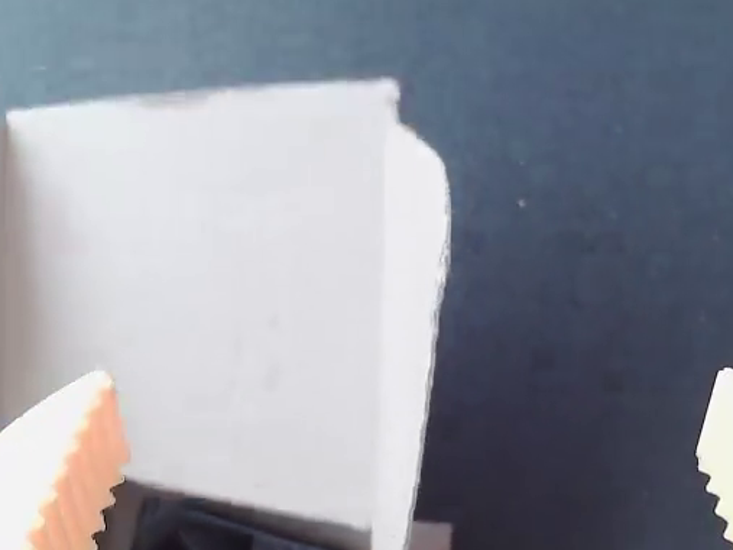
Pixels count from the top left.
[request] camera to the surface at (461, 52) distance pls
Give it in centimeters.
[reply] 37.8 centimeters
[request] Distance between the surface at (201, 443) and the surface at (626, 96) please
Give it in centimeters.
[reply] 24.2 centimeters
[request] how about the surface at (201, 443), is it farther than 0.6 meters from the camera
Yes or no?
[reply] no
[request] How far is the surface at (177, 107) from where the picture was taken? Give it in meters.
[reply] 0.262 meters
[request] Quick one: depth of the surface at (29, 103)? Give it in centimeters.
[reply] 46.6 centimeters
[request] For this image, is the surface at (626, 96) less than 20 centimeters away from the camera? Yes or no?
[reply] no
